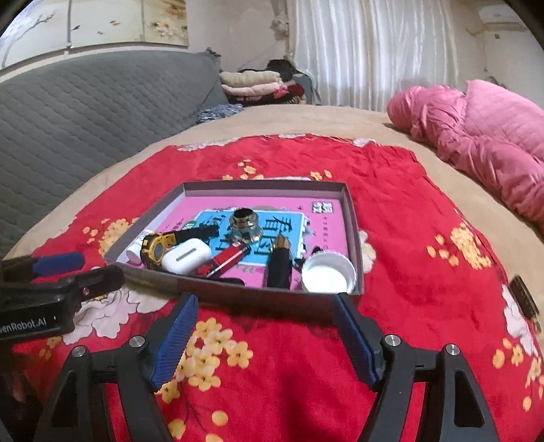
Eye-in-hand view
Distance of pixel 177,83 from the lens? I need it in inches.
43.1 inches
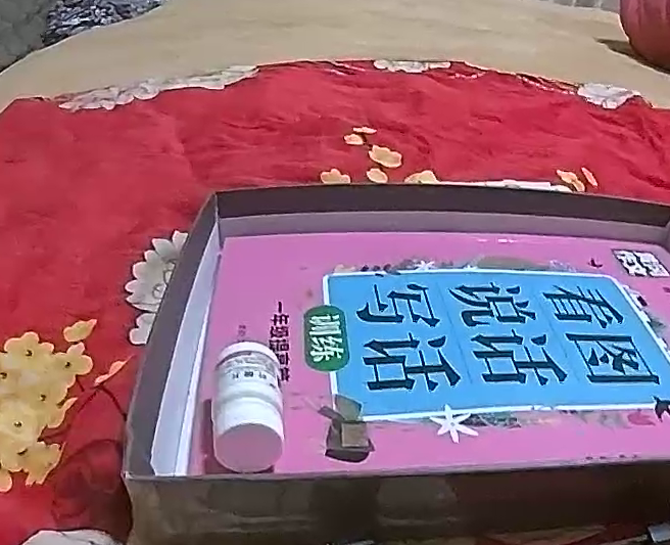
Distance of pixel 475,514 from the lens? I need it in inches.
7.6 inches
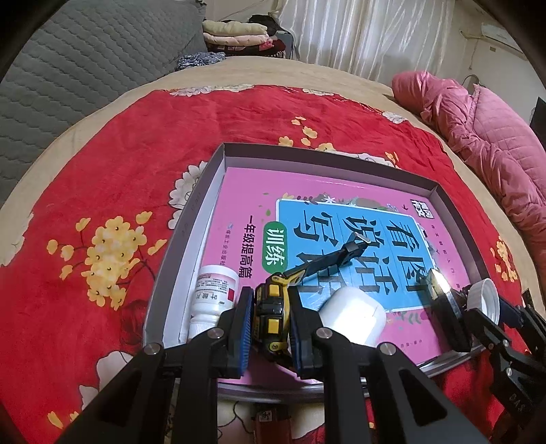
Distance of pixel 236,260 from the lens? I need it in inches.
6.2 inches
